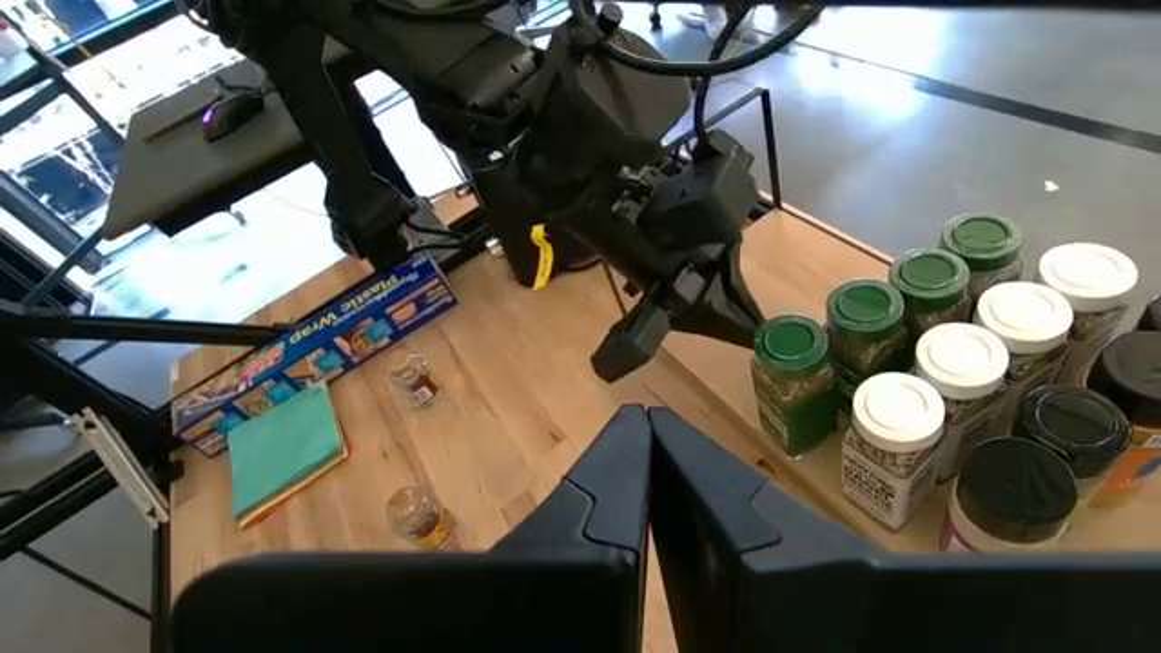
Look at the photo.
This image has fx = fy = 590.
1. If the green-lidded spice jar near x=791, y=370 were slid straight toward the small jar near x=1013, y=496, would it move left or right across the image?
right
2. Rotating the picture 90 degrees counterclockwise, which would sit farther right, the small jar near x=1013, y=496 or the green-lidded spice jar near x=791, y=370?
the small jar
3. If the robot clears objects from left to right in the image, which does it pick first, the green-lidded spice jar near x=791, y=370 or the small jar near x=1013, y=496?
the green-lidded spice jar
